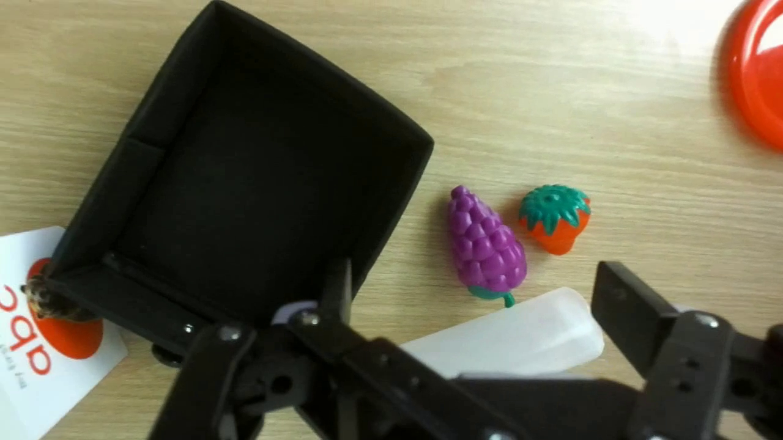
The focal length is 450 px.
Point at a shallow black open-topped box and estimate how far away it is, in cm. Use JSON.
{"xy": [254, 185], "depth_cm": 28.5}
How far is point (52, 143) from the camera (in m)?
0.265
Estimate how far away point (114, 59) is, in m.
0.266
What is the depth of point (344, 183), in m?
0.295
